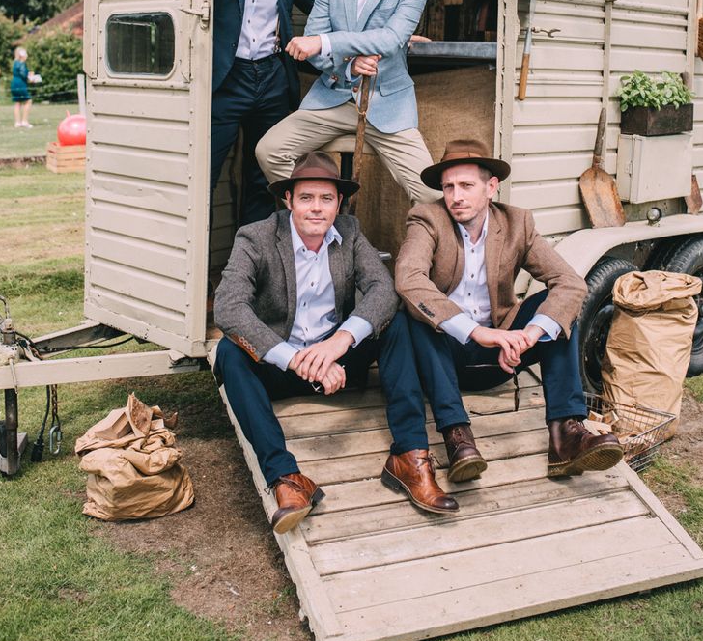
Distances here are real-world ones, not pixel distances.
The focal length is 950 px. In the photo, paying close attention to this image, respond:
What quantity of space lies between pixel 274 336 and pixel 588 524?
1.67m

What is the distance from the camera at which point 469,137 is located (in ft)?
19.3

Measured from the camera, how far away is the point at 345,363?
4819 mm

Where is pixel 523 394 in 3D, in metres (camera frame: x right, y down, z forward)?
(0.96, 0.41, 5.30)

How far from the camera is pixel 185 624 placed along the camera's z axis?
3.94 metres

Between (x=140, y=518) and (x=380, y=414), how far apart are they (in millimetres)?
1350

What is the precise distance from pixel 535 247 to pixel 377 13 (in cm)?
161

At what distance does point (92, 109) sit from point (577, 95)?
2.98 metres

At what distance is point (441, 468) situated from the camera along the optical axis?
4587 millimetres

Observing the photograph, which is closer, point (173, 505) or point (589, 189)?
point (173, 505)

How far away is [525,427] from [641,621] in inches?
49.6

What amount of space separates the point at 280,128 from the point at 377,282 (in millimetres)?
1353

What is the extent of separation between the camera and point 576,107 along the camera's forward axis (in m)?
5.94

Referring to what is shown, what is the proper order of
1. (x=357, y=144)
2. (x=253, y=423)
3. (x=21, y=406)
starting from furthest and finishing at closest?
1. (x=21, y=406)
2. (x=357, y=144)
3. (x=253, y=423)

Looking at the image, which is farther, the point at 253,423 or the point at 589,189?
the point at 589,189

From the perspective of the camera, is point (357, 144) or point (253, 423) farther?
point (357, 144)

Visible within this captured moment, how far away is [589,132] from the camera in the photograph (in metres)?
6.08

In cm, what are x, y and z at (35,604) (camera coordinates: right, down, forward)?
(-135, 121, 404)

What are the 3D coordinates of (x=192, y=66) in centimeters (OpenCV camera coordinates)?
(-83, -132, 496)

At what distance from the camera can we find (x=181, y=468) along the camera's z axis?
4991 mm

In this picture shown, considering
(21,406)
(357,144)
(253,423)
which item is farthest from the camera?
(21,406)

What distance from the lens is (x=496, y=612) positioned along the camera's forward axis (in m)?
3.81

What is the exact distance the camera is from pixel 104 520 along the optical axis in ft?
15.9
